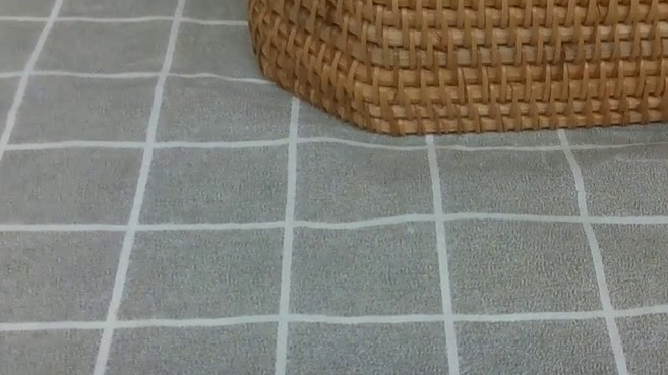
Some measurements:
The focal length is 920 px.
The z-distance from the camera to the spot at pixel x=352, y=46 is 311 mm.
Measured from the camera, the closer of the spot at pixel x=479, y=328 and the spot at pixel x=334, y=128 is the spot at pixel x=479, y=328.
The spot at pixel x=440, y=7 appears at a camera distance of 299 mm.
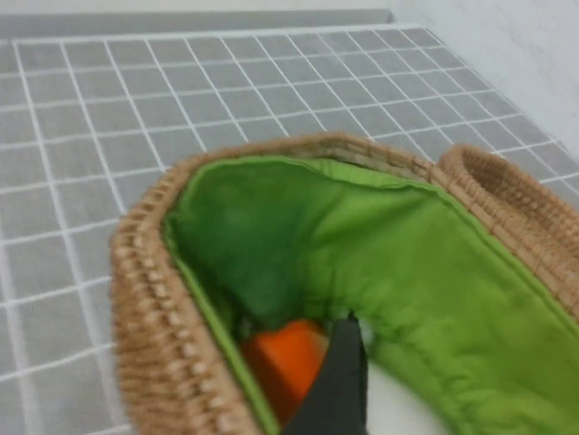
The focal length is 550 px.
The z-distance from the camera to the spot at pixel x=4, y=324 is 342 mm.
Measured from the camera, the closer of the spot at pixel x=82, y=90 and the spot at pixel x=126, y=176 is the spot at pixel x=126, y=176.
The spot at pixel x=129, y=105 appears at a camera distance of 536 mm.
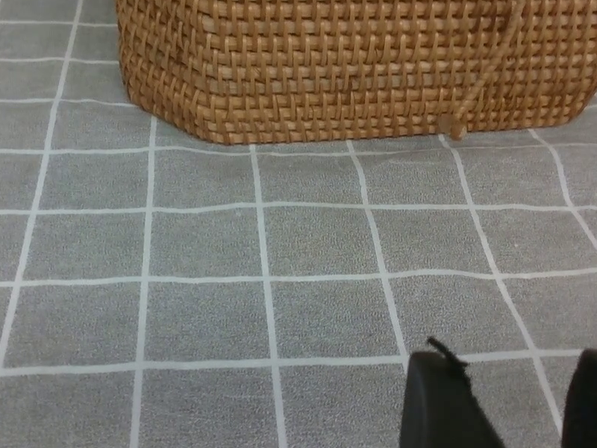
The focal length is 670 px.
The z-distance from the camera to the spot at pixel x=95, y=81 is 356 mm.
Measured from the camera, the closer of the spot at pixel x=442, y=150 and the spot at pixel x=98, y=380 is the spot at pixel x=98, y=380.
The spot at pixel x=372, y=222 appears at a camera distance of 298 mm.
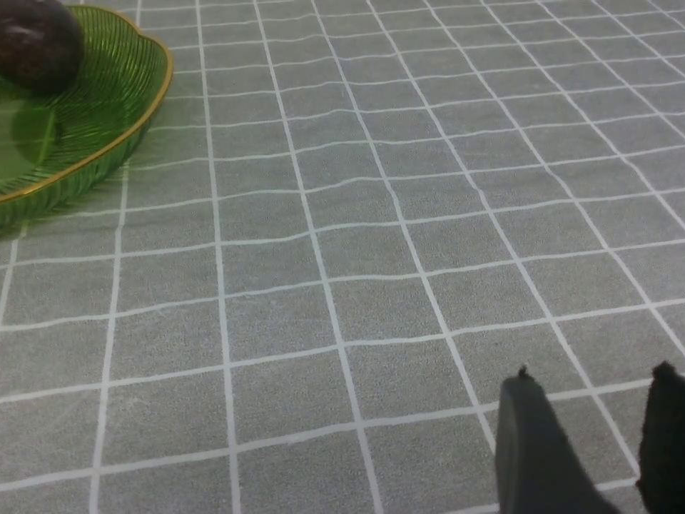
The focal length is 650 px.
The z-distance from the camera to the spot at pixel x=394, y=390 is 263 mm.
Measured from the camera, the closer of the spot at pixel x=168, y=237 and the spot at pixel x=220, y=435 is the spot at pixel x=220, y=435.
The spot at pixel x=80, y=434 appears at a camera distance of 247 mm.
